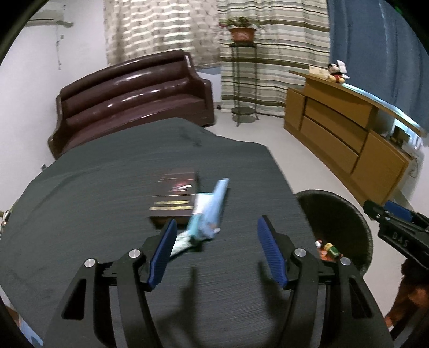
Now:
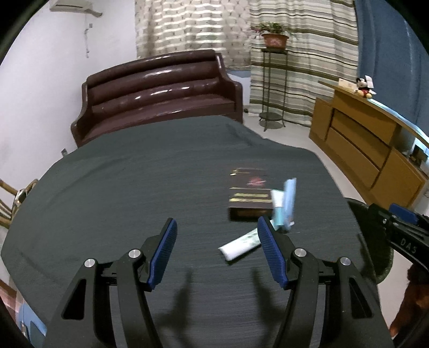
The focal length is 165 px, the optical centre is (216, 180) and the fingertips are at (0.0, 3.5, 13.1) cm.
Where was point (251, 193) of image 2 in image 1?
[171, 201]
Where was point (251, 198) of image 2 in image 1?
[171, 206]
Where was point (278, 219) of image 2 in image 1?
[192, 228]
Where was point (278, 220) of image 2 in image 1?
[192, 228]
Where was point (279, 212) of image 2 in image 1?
[196, 219]
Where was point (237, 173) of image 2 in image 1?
[164, 180]
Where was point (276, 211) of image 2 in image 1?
[192, 219]
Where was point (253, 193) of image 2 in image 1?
[174, 200]
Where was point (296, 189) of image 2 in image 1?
[232, 190]
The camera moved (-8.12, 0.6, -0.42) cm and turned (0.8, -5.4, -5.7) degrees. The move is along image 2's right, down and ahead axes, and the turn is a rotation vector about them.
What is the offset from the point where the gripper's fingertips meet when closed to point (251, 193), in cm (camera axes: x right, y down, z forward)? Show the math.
In image 1: (171, 201)
Lens distortion: small
Corrected for the turn = (171, 201) rotated by (-0.8, 5.4, 5.7) degrees = (185, 199)
Shift in x = 185 − 251 = -66 px
Pixels from centre = 185 − 216 = -31 px
Depth = (focal length × move right − pixels from centre × move ahead) ÷ shift = (165 × (-8.12) − (-31) × (-0.42)) ÷ (-66) = (-1339.8 − 13.02) ÷ (-66) = -1352.82 ÷ (-66) = 20.5 cm
Right of the camera = (x − centre x) × depth ÷ focal length = (251 − 216) × 20.5 ÷ 165 = 4.3 cm
Down from the camera = (y − centre y) × depth ÷ focal length = (193 − 180) × 20.5 ÷ 165 = 1.6 cm
Offset = (right, down, depth) − fingertips = (4.3, 1.6, 20.5) − (0.0, 3.5, 13.1) = (4.3, -1.9, 7.4) cm
Between the fingers? no
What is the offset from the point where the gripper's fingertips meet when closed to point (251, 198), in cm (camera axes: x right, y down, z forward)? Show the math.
In image 1: (171, 206)
Lens distortion: small
Corrected for the turn = (171, 206) rotated by (-0.8, 5.4, 5.7) degrees = (185, 204)
Shift in x = 185 − 251 = -66 px
Pixels from centre = 185 − 216 = -31 px
Depth = (focal length × move right − pixels from centre × move ahead) ÷ shift = (165 × (-8.12) − (-31) × (-0.42)) ÷ (-66) = (-1339.8 − 13.02) ÷ (-66) = -1352.82 ÷ (-66) = 20.5 cm
Right of the camera = (x − centre x) × depth ÷ focal length = (251 − 216) × 20.5 ÷ 165 = 4.3 cm
Down from the camera = (y − centre y) × depth ÷ focal length = (198 − 180) × 20.5 ÷ 165 = 2.2 cm
Offset = (right, down, depth) − fingertips = (4.3, 2.2, 20.5) − (0.0, 3.5, 13.1) = (4.3, -1.3, 7.4) cm
Between the fingers? no
